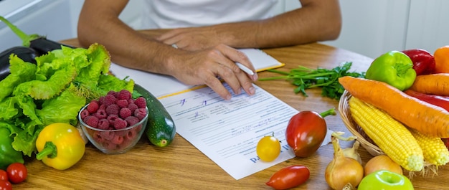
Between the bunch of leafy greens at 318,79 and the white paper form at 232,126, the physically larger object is the white paper form.
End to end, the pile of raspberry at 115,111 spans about 0.10 m.
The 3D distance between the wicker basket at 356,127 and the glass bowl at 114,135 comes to 0.39 m.
